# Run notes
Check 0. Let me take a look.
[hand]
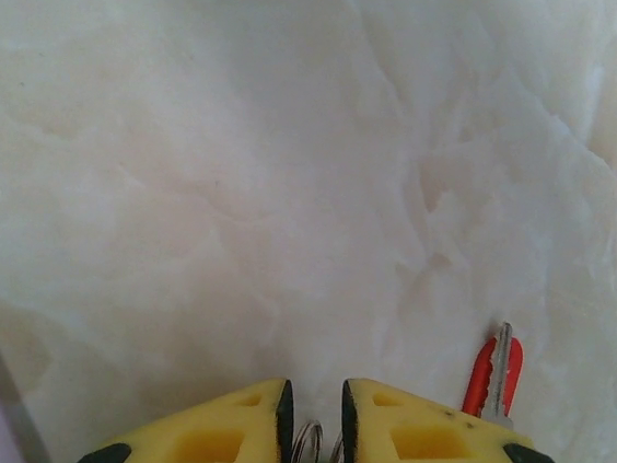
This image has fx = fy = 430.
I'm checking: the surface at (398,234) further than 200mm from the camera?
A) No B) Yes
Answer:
A
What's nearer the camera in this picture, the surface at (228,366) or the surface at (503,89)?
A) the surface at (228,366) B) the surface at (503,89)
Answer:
A
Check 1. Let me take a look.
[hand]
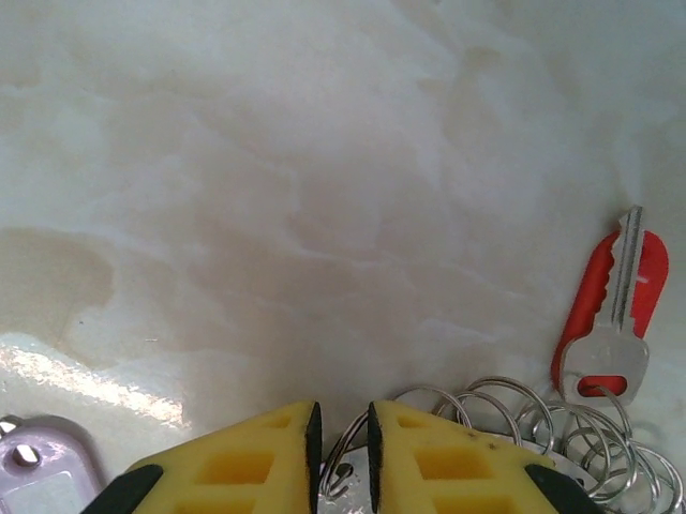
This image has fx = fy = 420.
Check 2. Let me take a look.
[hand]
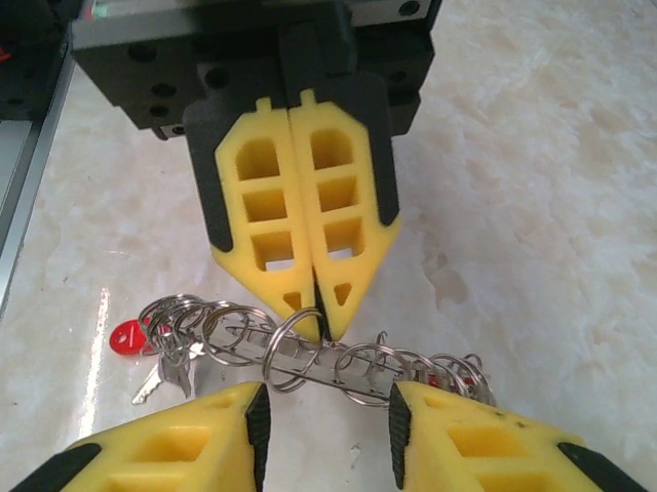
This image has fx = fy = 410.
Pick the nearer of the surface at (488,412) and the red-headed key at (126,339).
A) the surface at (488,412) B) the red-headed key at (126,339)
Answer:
A
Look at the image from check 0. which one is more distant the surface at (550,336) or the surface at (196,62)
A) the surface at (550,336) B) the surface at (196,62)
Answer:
A
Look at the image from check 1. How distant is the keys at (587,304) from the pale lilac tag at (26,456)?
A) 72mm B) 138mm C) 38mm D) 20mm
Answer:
B
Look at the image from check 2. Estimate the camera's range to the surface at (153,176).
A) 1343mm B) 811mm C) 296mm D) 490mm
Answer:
C
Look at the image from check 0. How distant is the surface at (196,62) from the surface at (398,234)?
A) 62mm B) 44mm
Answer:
A
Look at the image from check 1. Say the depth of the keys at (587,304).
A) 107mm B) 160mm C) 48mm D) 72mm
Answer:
A
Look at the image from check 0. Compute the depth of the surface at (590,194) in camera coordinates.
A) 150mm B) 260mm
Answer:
A
